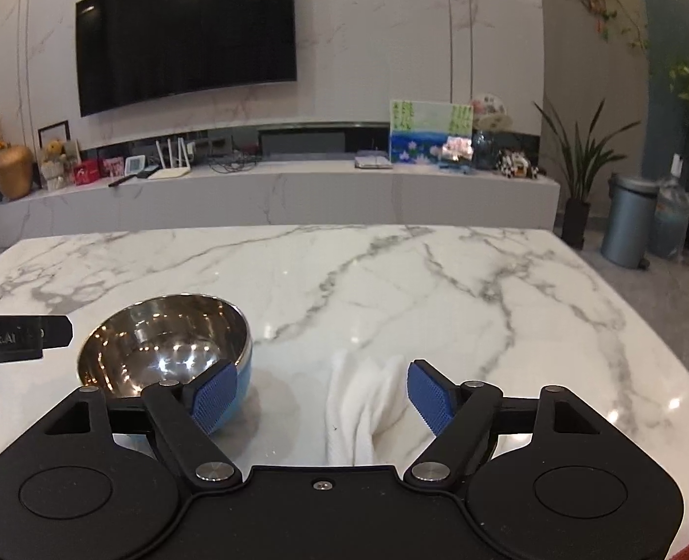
Input: Estimate how far from the lens the bin near (630, 217) is. Roughly is fine.
Output: The bin near (630, 217) sits about 1.3 m away.
Input: Is the white cloth near (366, 404) more in the foreground than the low TV bench near (276, 192)? Answer yes or no.
Output: yes
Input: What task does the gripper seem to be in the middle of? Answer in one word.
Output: Wiping
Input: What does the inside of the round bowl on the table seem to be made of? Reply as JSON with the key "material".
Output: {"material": "metal"}
Input: How much distance separates the camera from the surface at (235, 112)? Roughly is fine.
Output: I'd say 1.6 m.
Input: Distance of the surface at (308, 193) relative to the white cloth near (366, 404)? Roughly is fine.
Output: Somewhere around 1.3 m.
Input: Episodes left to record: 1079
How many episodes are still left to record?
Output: 1079 episodes
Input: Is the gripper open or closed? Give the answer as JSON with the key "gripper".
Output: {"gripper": "open"}
